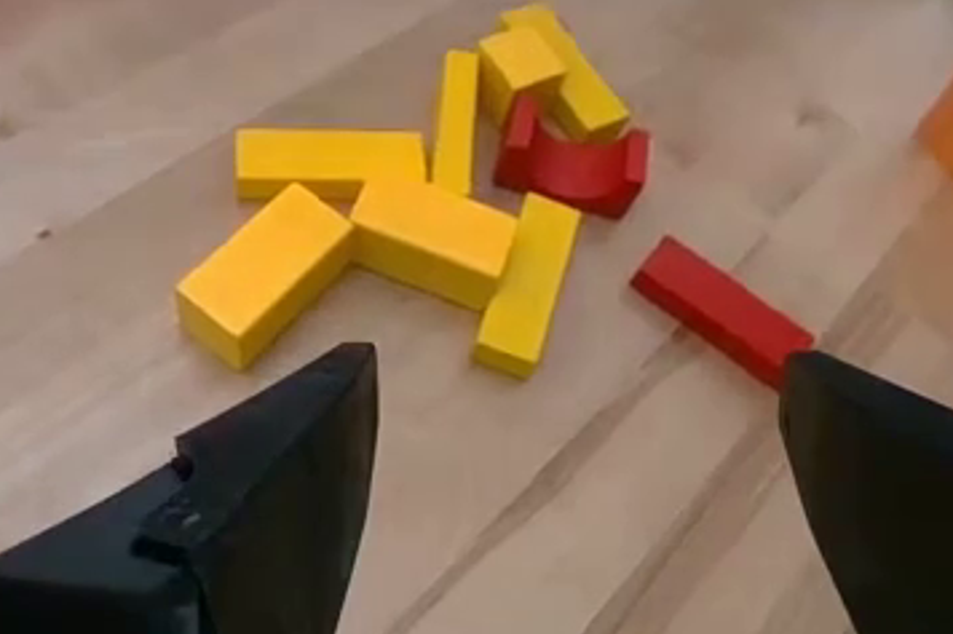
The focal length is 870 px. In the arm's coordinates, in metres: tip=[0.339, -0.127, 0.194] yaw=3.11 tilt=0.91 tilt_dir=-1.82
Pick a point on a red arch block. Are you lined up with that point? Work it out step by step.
Red arch block: at (582, 172)
Where the gripper would land if lowered vertically: (359, 611)
Offset right in the picture ≈ 0.081 m
Offset up in the picture ≈ 0.180 m
Picture right, in the arm's axes = (cos(yaw), sin(yaw)) = (cos(3.11), sin(3.11)) = (-1.000, 0.032)
Picture up, in the arm's axes = (-sin(yaw), cos(yaw)) = (-0.032, -1.000)
Move = offset right * picture right + offset up * picture up = 0.081 * (-1.000, 0.032) + 0.180 * (-0.032, -1.000) = (-0.087, -0.177) m
New position = tip + move = (0.339, -0.127) + (-0.087, -0.177) = (0.252, -0.304) m
Length of the move = sqrt((-0.087)^2 + (-0.177)^2) = 0.197 m
Lined up (within 0.02 m)? 0.197 >= 0.02, so no
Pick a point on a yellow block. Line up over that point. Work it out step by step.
Yellow block: at (266, 274)
Where the gripper would land if lowered vertically: (359, 611)
Offset right in the picture ≈ -0.044 m
Offset up in the picture ≈ 0.105 m
Picture right, in the arm's axes = (cos(yaw), sin(yaw)) = (cos(3.11), sin(3.11)) = (-1.000, 0.032)
Picture up, in the arm's axes = (-sin(yaw), cos(yaw)) = (-0.032, -1.000)
Move = offset right * picture right + offset up * picture up = -0.044 * (-1.000, 0.032) + 0.105 * (-0.032, -1.000) = (0.041, -0.106) m
New position = tip + move = (0.339, -0.127) + (0.041, -0.106) = (0.380, -0.233) m
Length of the move = sqrt(0.041^2 + (-0.106)^2) = 0.114 m
Lined up before moving (within 0.02 m)? 0.114 >= 0.02, so no
